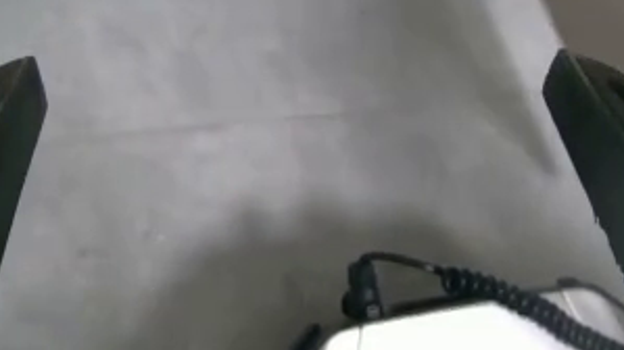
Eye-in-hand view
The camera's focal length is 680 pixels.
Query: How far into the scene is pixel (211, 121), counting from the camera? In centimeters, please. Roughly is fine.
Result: 80 centimeters
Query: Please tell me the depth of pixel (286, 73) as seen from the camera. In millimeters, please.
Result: 828 millimeters
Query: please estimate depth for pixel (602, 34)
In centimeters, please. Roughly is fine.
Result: 69 centimeters
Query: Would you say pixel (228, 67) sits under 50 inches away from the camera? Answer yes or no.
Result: yes
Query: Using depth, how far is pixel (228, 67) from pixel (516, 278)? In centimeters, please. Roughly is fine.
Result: 43 centimeters
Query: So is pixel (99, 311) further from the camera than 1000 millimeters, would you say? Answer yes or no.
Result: no
